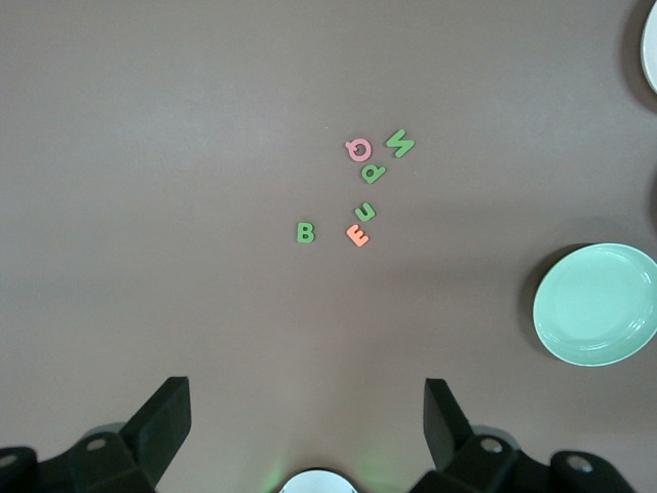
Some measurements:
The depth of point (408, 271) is 62.6cm.
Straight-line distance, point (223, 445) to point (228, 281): 30.6cm.
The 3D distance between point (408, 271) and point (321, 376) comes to 23.0cm.
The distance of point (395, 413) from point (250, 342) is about 27.6cm.
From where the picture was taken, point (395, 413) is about 68.1cm away.
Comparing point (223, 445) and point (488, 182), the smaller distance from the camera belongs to point (488, 182).
